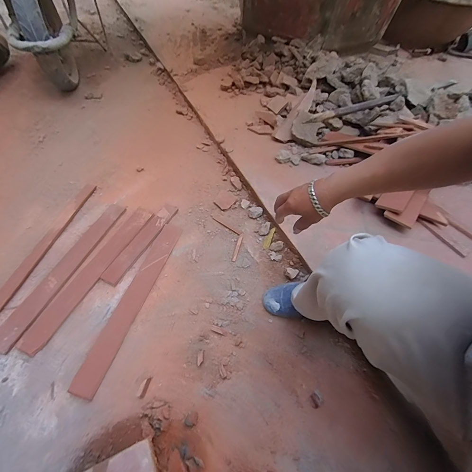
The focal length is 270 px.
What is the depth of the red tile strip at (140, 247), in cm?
82.5
